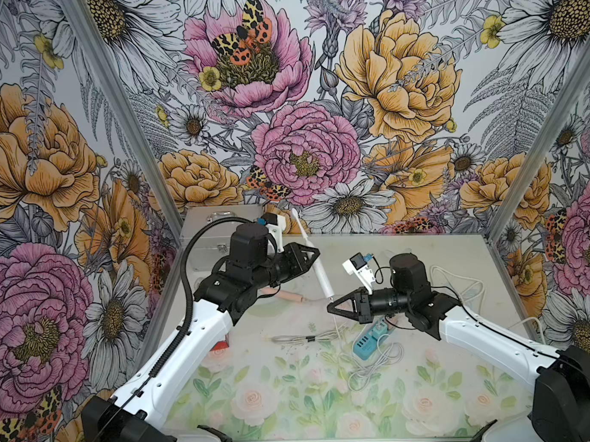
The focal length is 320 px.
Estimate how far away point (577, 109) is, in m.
0.860
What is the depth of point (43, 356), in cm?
65.1
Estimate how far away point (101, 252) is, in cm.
82.3
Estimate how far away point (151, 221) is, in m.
1.067
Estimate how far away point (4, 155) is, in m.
0.572
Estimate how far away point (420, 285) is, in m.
0.644
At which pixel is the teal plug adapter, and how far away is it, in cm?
(379, 330), 90.0 cm
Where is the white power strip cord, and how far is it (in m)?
(476, 281), 1.092 m
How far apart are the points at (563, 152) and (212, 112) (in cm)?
99.3
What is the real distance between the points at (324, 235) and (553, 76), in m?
0.830
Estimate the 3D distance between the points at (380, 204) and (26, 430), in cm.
108.0
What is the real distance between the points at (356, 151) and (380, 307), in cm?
55.0
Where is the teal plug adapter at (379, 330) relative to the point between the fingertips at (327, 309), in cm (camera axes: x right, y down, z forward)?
14.5, 7.9, 15.8
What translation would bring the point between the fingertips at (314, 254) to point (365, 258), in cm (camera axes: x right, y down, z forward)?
11.2, 1.0, -3.8
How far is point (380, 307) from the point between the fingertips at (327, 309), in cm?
12.3
